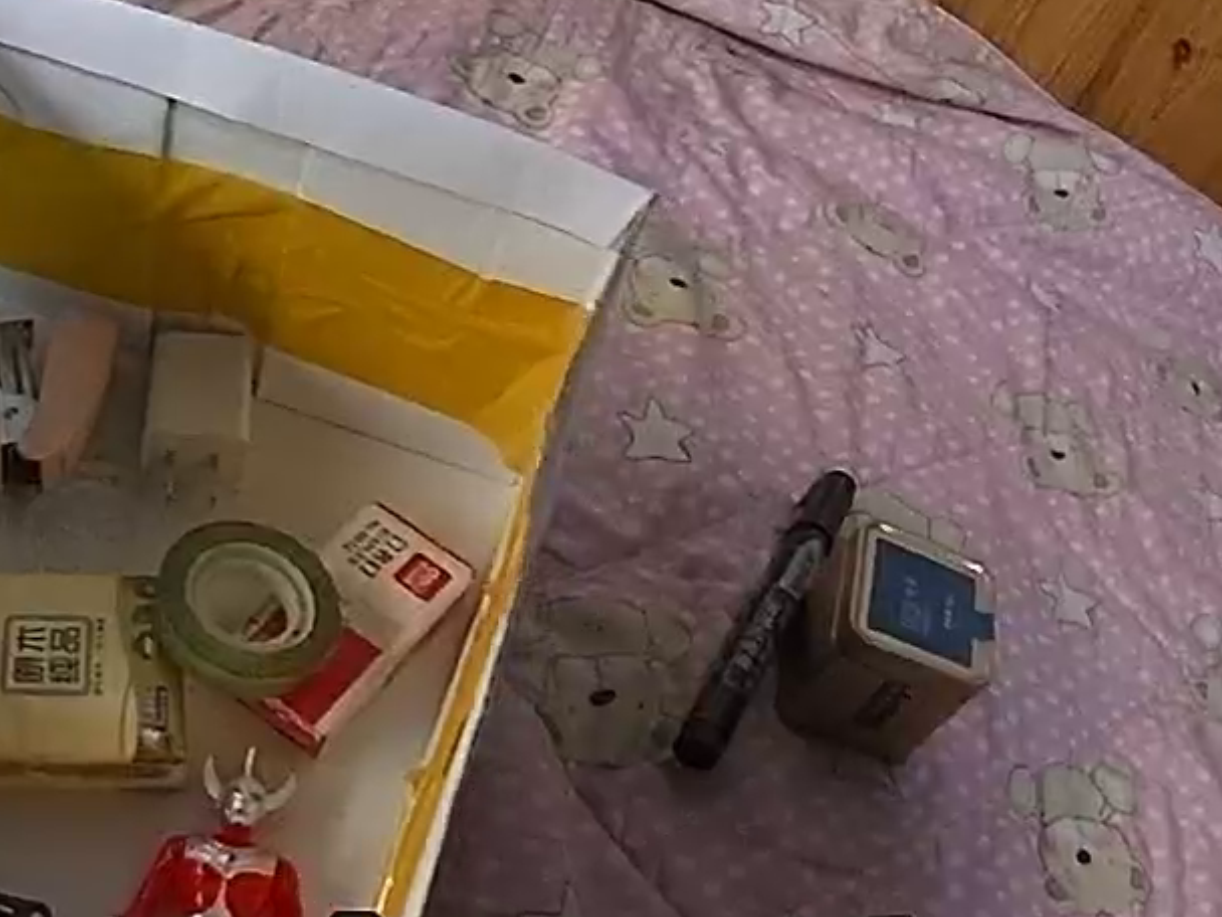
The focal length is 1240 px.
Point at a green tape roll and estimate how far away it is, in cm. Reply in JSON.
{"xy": [250, 602], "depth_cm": 30.7}
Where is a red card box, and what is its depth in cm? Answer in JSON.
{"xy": [370, 622], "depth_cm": 32.5}
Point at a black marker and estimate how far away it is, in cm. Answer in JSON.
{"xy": [766, 622], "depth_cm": 37.3}
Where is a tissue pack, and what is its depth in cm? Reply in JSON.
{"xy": [29, 672], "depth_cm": 27.3}
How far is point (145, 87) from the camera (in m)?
0.287
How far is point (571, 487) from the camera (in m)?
0.396
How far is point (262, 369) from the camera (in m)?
0.359
